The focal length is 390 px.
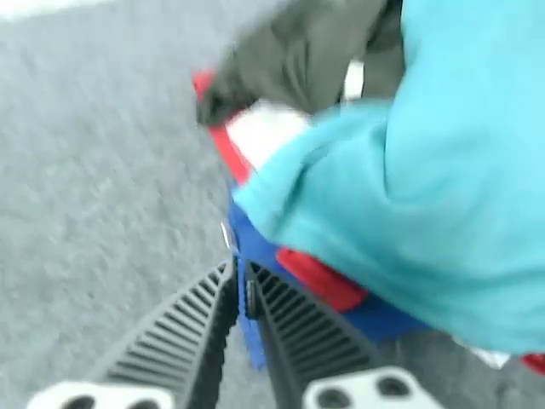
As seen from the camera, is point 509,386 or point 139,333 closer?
point 139,333

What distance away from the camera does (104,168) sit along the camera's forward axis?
24.1 cm

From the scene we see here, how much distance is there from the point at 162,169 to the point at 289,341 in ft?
0.574

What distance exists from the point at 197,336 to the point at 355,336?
0.037m

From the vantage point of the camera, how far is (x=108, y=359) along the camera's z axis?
0.276ft

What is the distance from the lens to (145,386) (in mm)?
77

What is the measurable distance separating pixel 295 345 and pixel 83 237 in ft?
0.588

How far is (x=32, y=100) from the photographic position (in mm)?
266

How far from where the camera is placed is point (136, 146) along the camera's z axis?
24.7 centimetres

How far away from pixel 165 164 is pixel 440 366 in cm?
19.3

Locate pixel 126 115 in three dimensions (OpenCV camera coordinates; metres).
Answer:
(-0.092, -0.058, 0.257)

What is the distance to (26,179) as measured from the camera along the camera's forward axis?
24.3 centimetres

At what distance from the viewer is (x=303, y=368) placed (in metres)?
0.082

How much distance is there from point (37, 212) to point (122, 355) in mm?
185

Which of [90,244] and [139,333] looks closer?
[139,333]

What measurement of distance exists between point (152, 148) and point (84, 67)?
8.7cm

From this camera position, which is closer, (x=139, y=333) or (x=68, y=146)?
(x=139, y=333)

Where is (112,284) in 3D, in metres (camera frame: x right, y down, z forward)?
(-0.084, 0.044, 0.214)

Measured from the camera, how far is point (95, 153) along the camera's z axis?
0.247 metres

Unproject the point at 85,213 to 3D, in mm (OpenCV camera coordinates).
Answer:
(-108, 6, 233)

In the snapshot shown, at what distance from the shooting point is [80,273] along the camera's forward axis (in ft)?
0.720
